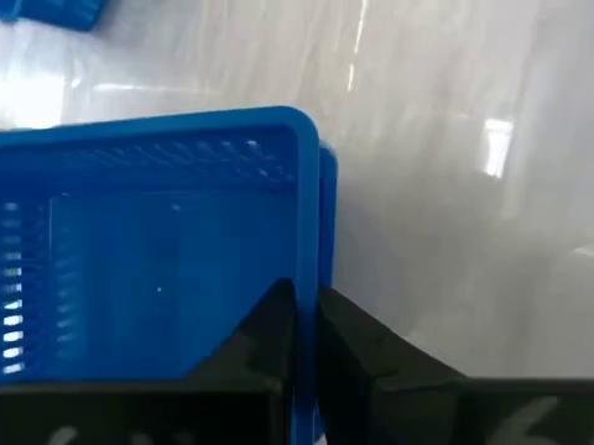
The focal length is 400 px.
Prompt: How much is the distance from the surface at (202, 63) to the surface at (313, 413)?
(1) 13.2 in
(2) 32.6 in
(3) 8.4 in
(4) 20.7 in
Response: (3) 8.4 in

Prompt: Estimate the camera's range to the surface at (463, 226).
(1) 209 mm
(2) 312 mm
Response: (1) 209 mm

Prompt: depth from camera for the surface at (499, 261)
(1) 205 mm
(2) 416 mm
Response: (1) 205 mm

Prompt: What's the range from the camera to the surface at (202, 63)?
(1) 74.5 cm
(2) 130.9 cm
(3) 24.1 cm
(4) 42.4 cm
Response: (3) 24.1 cm

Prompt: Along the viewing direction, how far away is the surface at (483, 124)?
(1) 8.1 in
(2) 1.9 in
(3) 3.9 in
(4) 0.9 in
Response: (1) 8.1 in

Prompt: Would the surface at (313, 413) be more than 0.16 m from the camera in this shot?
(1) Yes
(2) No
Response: (2) No

